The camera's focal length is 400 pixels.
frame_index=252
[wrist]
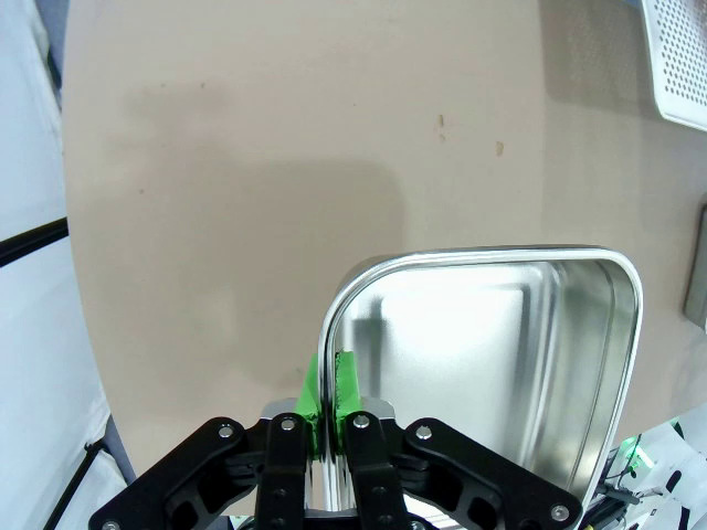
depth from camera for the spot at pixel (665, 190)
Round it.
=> About 36 cm.
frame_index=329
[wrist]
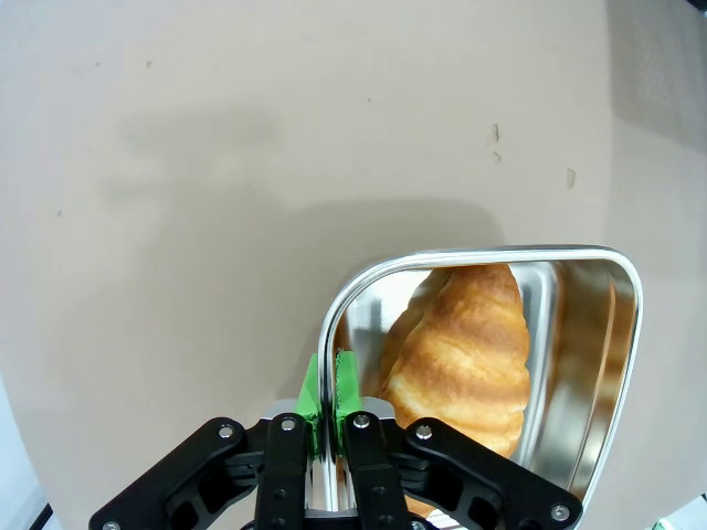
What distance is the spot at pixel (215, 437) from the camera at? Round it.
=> About 10 cm.
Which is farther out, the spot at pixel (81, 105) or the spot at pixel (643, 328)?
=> The spot at pixel (643, 328).
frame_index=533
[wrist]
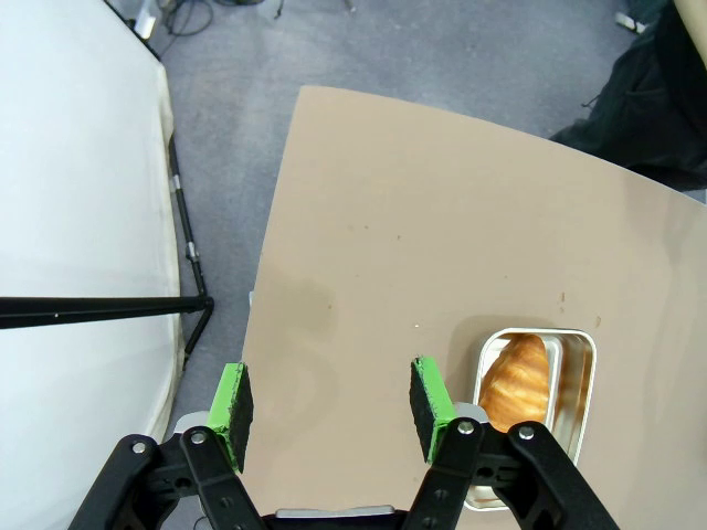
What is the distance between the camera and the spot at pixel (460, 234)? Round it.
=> About 40 cm.
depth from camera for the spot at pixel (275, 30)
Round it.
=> About 164 cm.
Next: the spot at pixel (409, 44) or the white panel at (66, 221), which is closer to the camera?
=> The white panel at (66, 221).
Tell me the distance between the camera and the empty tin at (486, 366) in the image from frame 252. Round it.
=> About 21 cm.
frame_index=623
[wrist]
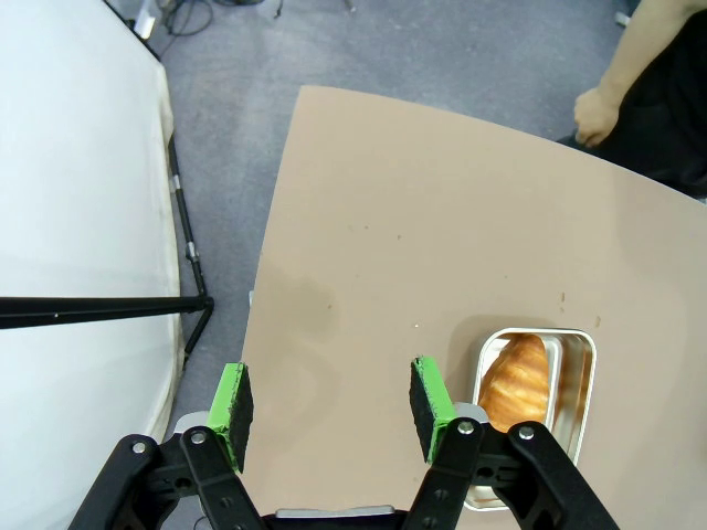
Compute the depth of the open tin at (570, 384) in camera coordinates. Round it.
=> About 36 cm.
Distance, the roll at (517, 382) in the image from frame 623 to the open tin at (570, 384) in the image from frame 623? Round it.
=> About 8 cm.
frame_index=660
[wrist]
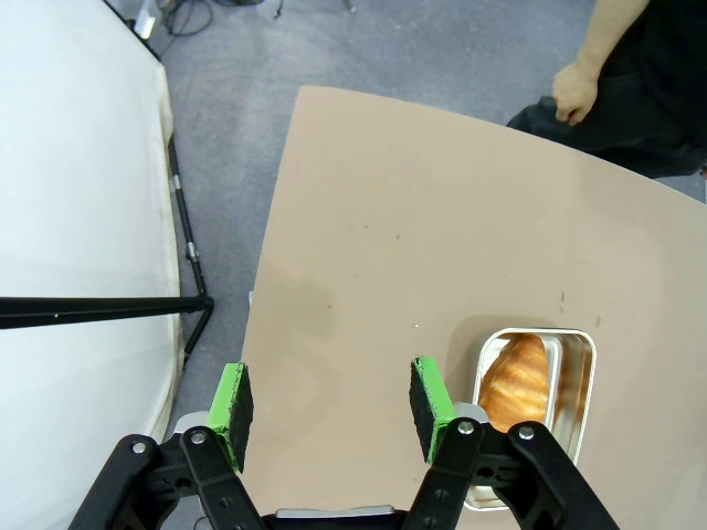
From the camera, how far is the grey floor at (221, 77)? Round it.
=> About 163 cm.
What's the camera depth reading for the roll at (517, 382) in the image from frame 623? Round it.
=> About 33 cm.
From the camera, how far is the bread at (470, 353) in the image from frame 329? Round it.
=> About 16 cm.
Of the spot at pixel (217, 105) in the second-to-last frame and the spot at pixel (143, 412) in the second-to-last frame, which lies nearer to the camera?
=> The spot at pixel (143, 412) in the second-to-last frame.
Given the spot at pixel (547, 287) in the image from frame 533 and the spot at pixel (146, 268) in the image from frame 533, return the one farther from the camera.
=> The spot at pixel (146, 268) in the image from frame 533.
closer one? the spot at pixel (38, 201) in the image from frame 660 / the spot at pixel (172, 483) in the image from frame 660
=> The spot at pixel (172, 483) in the image from frame 660.
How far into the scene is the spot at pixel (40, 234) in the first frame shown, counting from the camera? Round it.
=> About 68 cm.
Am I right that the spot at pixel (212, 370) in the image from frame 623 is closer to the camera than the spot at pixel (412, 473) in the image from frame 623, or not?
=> No.
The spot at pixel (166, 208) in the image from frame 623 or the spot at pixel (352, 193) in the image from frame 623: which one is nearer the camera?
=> The spot at pixel (352, 193) in the image from frame 623.
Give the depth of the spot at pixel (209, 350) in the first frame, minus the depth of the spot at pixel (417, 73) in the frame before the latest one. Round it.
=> -126 cm.
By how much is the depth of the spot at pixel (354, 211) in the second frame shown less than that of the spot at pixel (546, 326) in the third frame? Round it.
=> 18 cm.
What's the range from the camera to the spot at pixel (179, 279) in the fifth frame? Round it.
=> About 156 cm.
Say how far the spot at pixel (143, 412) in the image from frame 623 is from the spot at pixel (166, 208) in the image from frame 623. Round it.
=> About 82 cm.
